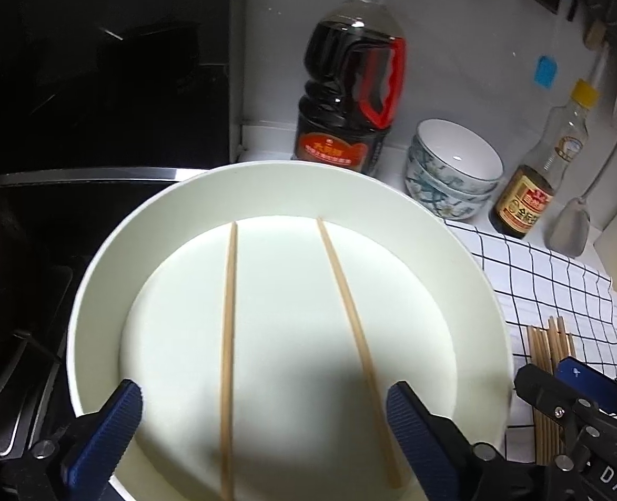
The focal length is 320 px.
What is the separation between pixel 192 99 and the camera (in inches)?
11.77

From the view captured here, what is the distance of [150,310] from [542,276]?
465 mm

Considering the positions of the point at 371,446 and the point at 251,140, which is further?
the point at 251,140

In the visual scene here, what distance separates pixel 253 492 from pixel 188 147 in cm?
34.6

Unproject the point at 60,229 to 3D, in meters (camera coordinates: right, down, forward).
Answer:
(-0.280, -0.034, 0.290)

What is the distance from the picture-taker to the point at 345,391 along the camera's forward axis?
20.7 centimetres

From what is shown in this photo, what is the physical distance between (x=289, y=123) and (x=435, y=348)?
12.83 inches

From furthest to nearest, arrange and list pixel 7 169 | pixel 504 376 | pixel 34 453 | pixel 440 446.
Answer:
1. pixel 7 169
2. pixel 504 376
3. pixel 440 446
4. pixel 34 453

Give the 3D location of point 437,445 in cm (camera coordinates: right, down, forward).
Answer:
(3.7, 5.1, 7.2)

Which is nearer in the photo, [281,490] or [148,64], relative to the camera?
[281,490]

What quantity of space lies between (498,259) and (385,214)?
184 millimetres

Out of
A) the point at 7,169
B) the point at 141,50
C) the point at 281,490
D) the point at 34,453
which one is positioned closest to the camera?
the point at 34,453

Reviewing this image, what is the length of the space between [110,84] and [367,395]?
388mm

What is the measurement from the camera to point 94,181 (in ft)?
1.150

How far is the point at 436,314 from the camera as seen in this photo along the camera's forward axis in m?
0.266

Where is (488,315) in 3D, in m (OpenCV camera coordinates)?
(0.139, 0.044, 0.216)

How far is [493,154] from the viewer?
1.133ft

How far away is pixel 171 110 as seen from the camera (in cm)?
30.7

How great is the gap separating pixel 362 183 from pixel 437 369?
0.169 m

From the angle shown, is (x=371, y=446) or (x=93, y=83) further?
(x=93, y=83)

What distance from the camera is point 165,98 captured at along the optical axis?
11.59 inches

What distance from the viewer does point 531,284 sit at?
0.350 m

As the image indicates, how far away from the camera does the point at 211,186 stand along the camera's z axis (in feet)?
0.839
